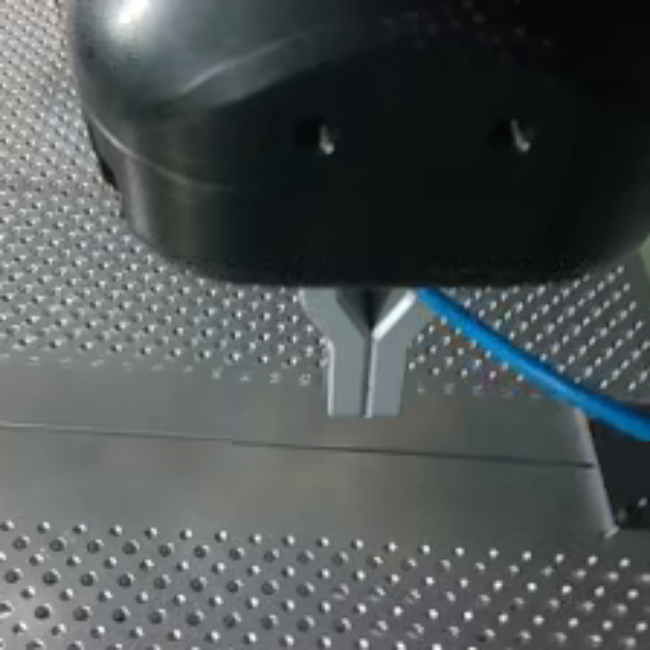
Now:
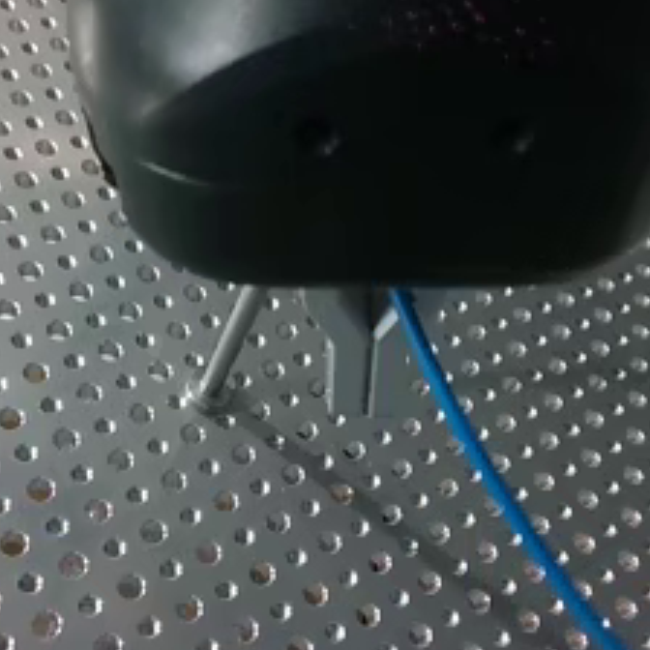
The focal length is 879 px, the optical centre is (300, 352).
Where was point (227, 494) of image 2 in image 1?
out of view
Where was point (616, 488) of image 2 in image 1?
out of view
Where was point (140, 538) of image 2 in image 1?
out of view
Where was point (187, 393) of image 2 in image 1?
out of view
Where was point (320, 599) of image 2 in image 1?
out of view
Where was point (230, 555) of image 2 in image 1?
out of view
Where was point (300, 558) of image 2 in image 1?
out of view
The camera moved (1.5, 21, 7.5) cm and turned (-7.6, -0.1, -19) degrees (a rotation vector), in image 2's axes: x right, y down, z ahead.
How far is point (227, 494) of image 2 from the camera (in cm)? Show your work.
Same point in image 1: out of view, so can't triangulate
Depth ≈ 31.8 cm
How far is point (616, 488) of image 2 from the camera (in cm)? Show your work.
Same point in image 1: out of view, so can't triangulate
Depth ≈ 37.2 cm
